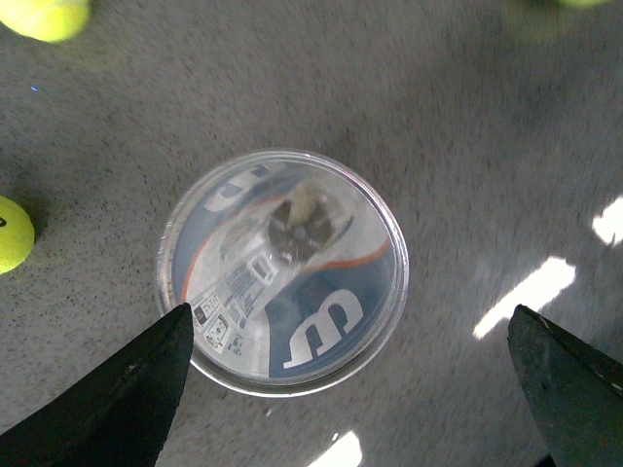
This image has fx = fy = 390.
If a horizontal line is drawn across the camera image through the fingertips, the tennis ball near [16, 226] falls above it.
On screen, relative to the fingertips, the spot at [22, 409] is lower.
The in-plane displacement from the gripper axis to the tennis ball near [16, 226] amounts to 235 mm to the left and 69 mm down.
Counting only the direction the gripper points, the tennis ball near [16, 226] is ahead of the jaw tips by 184 mm.
